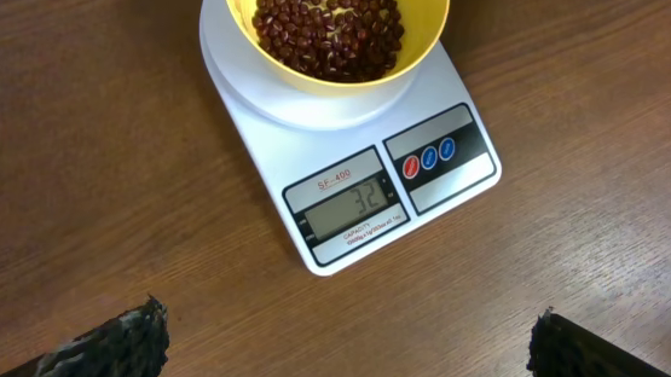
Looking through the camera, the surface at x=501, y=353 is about 268 mm away.
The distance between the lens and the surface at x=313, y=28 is 237 mm.
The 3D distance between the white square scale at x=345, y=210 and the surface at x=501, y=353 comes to 150 mm.
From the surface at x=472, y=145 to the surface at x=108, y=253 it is 247 mm.
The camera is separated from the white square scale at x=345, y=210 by 254 mm.
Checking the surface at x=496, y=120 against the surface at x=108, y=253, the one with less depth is the surface at x=108, y=253.
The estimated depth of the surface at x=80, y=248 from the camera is 250 mm.
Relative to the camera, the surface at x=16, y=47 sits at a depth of 265 mm.
